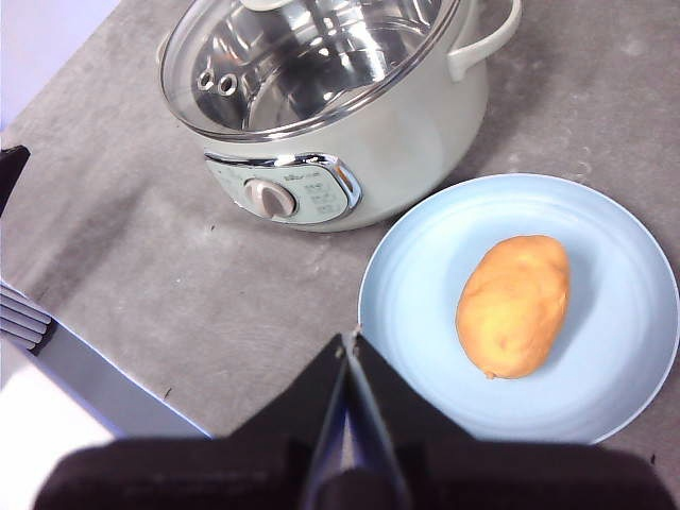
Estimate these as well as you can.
* **the orange-brown potato seen at (512, 304) longest dimension (centimeters):** 9.4
* **the blue plate seen at (414, 276) observed depth (centimeters):** 37.3
* **the orange-brown potato seen at (512, 304)/the pale green steamer seen at (393, 139) farther from lens:** pale green steamer
